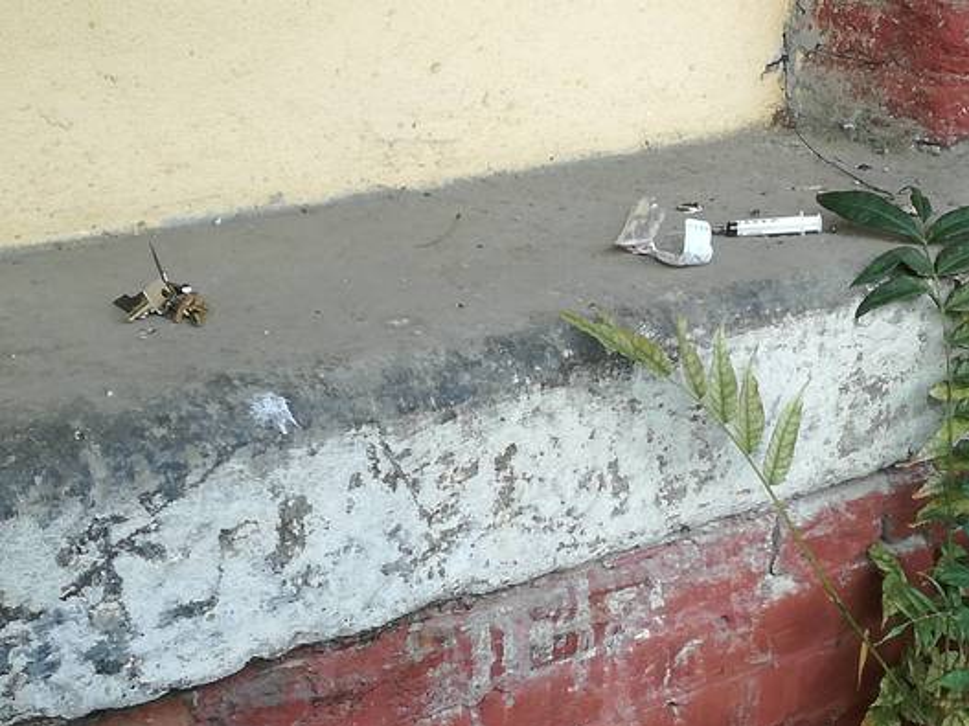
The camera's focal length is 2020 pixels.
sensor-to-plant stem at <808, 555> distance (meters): 1.8
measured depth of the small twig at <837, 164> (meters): 2.1
